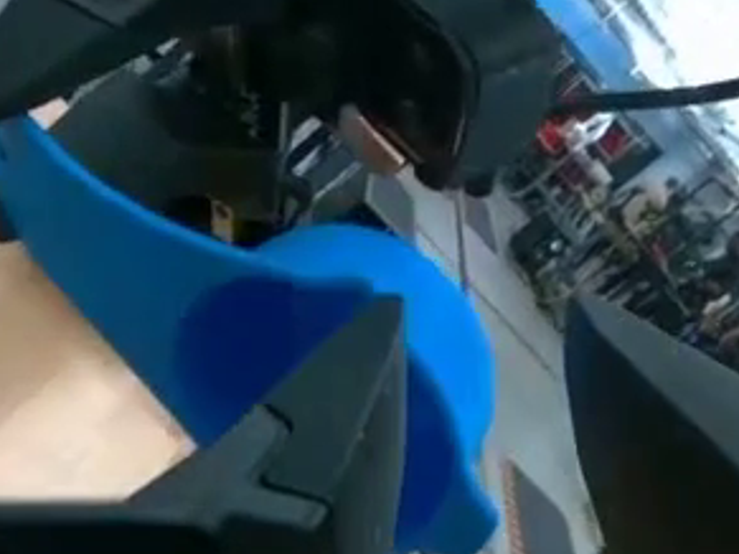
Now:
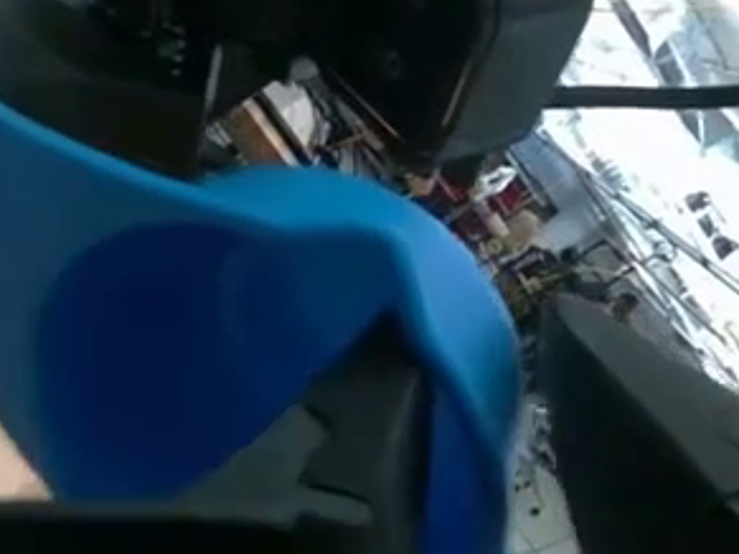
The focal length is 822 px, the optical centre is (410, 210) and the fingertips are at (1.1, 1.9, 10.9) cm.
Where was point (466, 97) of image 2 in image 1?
[466, 135]
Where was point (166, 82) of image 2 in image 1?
[246, 143]
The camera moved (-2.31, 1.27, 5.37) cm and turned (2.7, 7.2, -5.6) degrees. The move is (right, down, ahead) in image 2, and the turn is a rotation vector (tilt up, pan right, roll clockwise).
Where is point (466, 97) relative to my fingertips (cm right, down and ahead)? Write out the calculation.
Same point in image 1: (466, 135)
Lens distortion: small
Corrected for the turn = (466, 135) rotated by (-2.7, -7.2, 5.6) degrees = (368, 175)
Parallax in x = 368 - 466 = -98 px
Pixels from centre = 368 - 410 = -42 px
Depth = (focal length · move right - pixels from centre · move ahead) / parallax = (822 · (-2.31) - (-42) · 5.37) / (-98) = (-1898.82 - (-225.54)) / (-98) = -1673.28 / (-98) = 17.1 cm
Right of the camera = (x - centre x) · depth / focal length = (466 - 410) · 17.1 / 822 = 1.2 cm
Down from the camera = (y - centre y) · depth / focal length = (97 - 210) · 17.1 / 822 = -2.4 cm
From the fingertips = (right, down, depth) - fingertips = (1.2, -2.4, 17.1) - (1.1, 1.9, 10.9) = (0.1, -4.3, 6.2) cm
Between the fingers? no
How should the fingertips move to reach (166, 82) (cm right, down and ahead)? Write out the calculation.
Same point in image 1: (246, 143)
Lens distortion: small
Corrected for the turn = (246, 143) rotated by (-2.7, -7.2, 5.6) degrees = (142, 159)
Parallax in y = 159 - 82 = 77 px
Pixels from centre = 159 - 210 = -51 px
Depth = (focal length · move down - pixels from centre · move ahead) / parallax = (822 · 1.27 - (-51) · 5.37) / 77 = (1043.94 - (-273.87)) / 77 = 1317.81 / 77 = 17.1 cm
Right of the camera = (x - centre x) · depth / focal length = (166 - 410) · 17.1 / 822 = -5.1 cm
Down from the camera = (y - centre y) · depth / focal length = (82 - 210) · 17.1 / 822 = -2.7 cm
From the fingertips = (right, down, depth) - fingertips = (-5.1, -2.7, 17.1) - (1.1, 1.9, 10.9) = (-6.2, -4.6, 6.2) cm
Between the fingers? no
